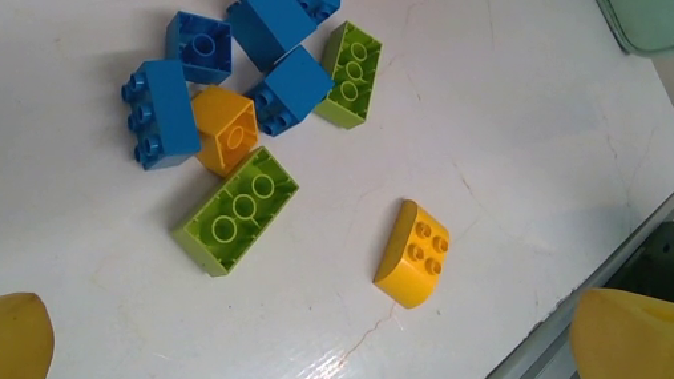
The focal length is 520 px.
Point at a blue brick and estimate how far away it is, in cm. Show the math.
Location: (162, 125)
Opposite edges: (128, 120), (190, 106)
Span in the image = √((190 − 128)² + (120 − 106)²) = 64 px
True span ≈ 3.3 cm
Depth = focal length × true span / span in the image = 520 × 3.3 / 64 = 26.8 cm
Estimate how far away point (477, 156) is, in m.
0.414
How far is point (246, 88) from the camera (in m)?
0.314
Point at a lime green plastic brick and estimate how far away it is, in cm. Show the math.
Location: (225, 228)
Opposite edges: (194, 259), (282, 169)
Span in the image = √((282 − 194)² + (259 − 169)²) = 126 px
True span ≈ 6.6 cm
Depth = focal length × true span / span in the image = 520 × 6.6 / 126 = 27.2 cm
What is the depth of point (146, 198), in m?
0.263
